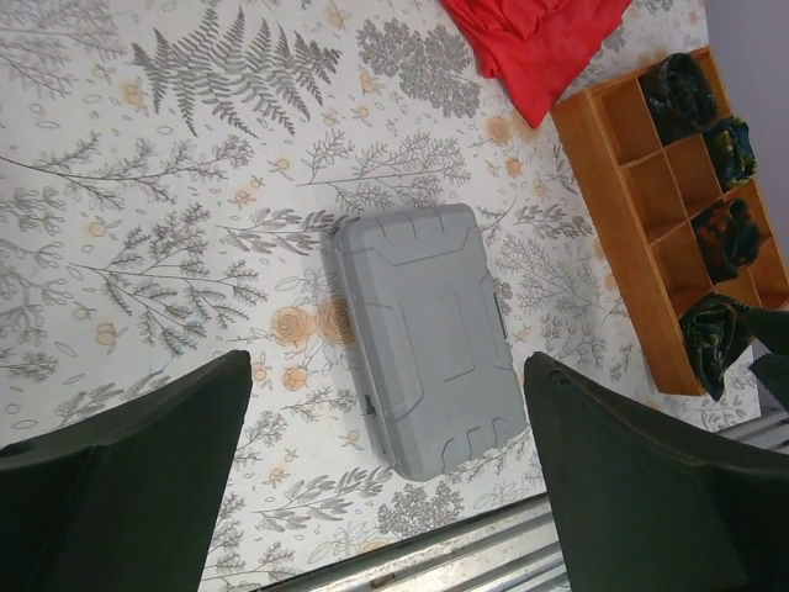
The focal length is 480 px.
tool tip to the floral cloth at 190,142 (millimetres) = 267
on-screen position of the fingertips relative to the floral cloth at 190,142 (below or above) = below
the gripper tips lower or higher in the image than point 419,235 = lower
